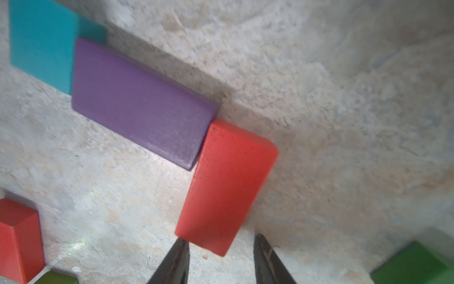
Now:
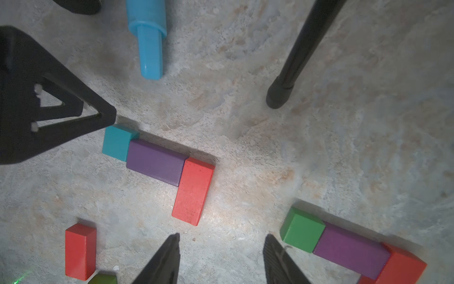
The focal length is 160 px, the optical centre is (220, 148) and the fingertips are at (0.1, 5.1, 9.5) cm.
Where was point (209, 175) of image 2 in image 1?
[265, 165]
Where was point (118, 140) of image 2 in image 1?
[48, 34]
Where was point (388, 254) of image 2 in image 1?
out of view
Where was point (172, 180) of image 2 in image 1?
[177, 155]
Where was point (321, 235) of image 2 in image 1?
out of view
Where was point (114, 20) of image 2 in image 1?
out of view
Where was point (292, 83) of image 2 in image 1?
out of view
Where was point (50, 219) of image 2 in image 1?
out of view
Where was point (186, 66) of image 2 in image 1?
out of view
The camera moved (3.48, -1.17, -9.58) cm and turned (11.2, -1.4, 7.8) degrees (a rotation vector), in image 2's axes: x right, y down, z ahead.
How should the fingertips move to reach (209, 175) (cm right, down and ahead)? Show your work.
Match in image 1: (265, 165)
Lens distortion: small
Corrected for the turn = (265, 165) rotated by (-11.2, 1.4, -7.8) degrees = (275, 191)
Parallax in x = 275 - 209 = 66 px
Pixels from centre = 275 - 220 = 55 px
Depth = (focal length * move right - pixels from centre * move ahead) / parallax = (160 * 3.48 - 55 * (-9.58)) / 66 = (556.8 - (-526.9)) / 66 = 1083.7 / 66 = 16.4 cm
Right of the camera ~ -1.1 cm
Down from the camera ~ 2.6 cm
Offset = (right, down, depth) - fingertips = (-1.1, 2.6, 16.4) - (0.1, 5.1, 9.5) = (-1.2, -2.5, 6.9) cm
Between the fingers? no
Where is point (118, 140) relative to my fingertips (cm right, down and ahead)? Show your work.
Match in image 1: (48, 34)
Lens distortion: small
Corrected for the turn = (48, 34) rotated by (-11.2, 1.4, -7.8) degrees = (61, 98)
Parallax in x = 61 - 118 = -57 px
Pixels from centre = 61 - 220 = -159 px
Depth = (focal length * move right - pixels from centre * move ahead) / parallax = (160 * 3.48 - (-159) * (-9.58)) / (-57) = (556.8 - 1523.22) / (-57) = -966.42 / (-57) = 17.0 cm
Right of the camera = (x - centre x) * depth / focal length = (118 - 220) * 17.0 / 160 = -10.8 cm
Down from the camera = (y - centre y) * depth / focal length = (140 - 148) * 17.0 / 160 = -0.8 cm
Offset = (right, down, depth) - fingertips = (-10.8, -0.8, 17.0) - (0.1, 5.1, 9.5) = (-10.9, -5.9, 7.5) cm
Between the fingers? no
